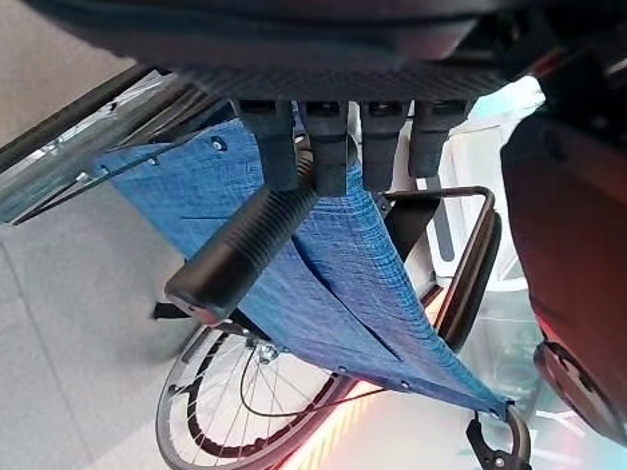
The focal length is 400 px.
Of the spot at pixel (x=111, y=402) and the spot at pixel (x=229, y=190), the one sitting further away is the spot at pixel (x=111, y=402).
Of the spot at pixel (x=312, y=226) and the spot at pixel (x=544, y=343), the one sitting further away is the spot at pixel (x=312, y=226).
Of the spot at pixel (x=14, y=112) and the spot at pixel (x=296, y=249), the one sitting further away is the spot at pixel (x=14, y=112).
From the lens, the spot at pixel (x=256, y=174) is about 30 cm away.
The segment joining the spot at pixel (x=312, y=226) and the spot at pixel (x=229, y=190) has a length of 8 cm.
